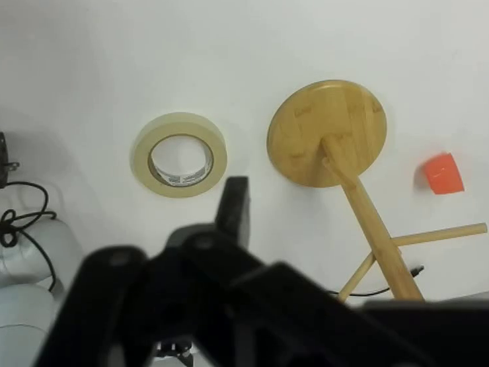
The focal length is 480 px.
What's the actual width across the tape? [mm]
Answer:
~119 mm
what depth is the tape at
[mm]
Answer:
~597 mm
